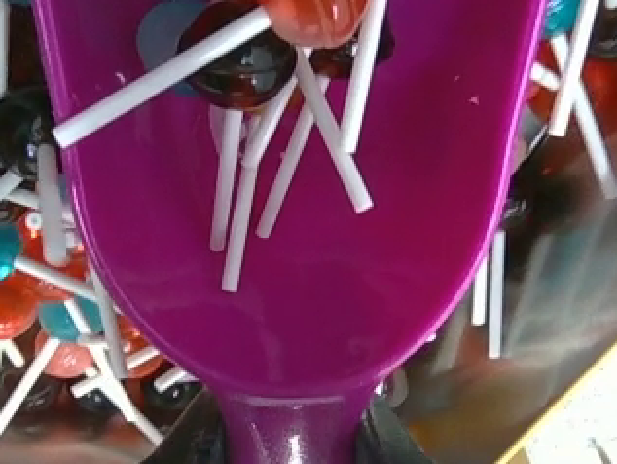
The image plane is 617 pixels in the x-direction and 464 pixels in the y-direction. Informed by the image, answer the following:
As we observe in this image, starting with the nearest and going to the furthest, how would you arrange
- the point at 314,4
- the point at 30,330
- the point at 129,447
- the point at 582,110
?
the point at 314,4
the point at 582,110
the point at 30,330
the point at 129,447

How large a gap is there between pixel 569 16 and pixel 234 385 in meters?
0.076

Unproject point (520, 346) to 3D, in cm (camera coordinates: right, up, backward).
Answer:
(4.5, -2.4, -16.2)

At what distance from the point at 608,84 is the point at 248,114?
0.203 feet

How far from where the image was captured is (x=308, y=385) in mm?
110

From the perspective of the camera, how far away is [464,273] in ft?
0.358

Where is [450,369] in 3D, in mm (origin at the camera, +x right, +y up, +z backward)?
(35, -34, -186)

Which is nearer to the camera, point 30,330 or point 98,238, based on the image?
point 98,238

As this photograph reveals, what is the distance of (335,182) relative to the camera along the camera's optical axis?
12.0cm

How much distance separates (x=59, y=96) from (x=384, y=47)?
47 mm

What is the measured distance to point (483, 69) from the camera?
104 millimetres

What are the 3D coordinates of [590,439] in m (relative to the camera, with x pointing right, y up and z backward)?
(0.104, -0.076, -0.275)

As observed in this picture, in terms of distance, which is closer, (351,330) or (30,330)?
(351,330)

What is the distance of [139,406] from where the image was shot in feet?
0.595

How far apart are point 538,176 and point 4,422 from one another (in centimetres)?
13.0

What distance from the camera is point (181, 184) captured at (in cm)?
11.3

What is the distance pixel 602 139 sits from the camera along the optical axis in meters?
0.135

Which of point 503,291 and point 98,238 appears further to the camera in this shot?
point 503,291

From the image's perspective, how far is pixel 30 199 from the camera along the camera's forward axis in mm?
129

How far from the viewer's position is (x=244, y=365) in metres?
0.109

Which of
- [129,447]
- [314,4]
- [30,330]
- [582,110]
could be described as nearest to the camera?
[314,4]

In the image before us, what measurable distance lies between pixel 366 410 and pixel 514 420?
0.052 metres
